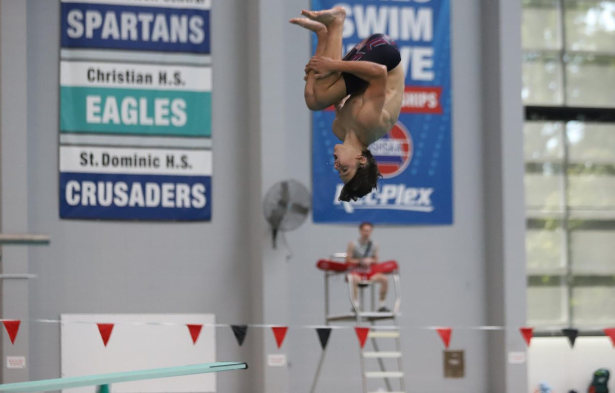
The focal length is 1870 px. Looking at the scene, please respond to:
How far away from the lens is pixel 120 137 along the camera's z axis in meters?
18.9

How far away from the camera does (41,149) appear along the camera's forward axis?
18578 mm

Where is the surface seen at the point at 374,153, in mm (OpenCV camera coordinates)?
(705, -456, 19750)

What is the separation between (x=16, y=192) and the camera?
18078 mm

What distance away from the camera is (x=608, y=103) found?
69.6 feet

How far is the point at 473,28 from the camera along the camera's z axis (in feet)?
67.5

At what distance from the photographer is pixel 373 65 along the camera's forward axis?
970cm

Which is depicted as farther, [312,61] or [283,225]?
[283,225]

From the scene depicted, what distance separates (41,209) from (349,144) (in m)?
8.86

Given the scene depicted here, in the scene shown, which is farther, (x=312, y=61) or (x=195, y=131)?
(x=195, y=131)

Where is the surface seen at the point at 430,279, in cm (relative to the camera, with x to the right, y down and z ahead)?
(130, 88, 1991)

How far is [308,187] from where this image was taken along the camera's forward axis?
63.6ft

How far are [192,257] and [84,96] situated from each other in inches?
77.5

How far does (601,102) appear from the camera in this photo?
69.4 ft

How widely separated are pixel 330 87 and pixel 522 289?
9962 millimetres

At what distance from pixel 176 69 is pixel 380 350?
358 centimetres

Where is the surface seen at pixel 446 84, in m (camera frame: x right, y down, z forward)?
(1.49, -1.21, 20.16)

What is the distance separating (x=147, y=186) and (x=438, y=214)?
10.5ft

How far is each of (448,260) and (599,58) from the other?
119 inches

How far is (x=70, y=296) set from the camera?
18.4 meters

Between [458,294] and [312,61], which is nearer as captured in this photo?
[312,61]
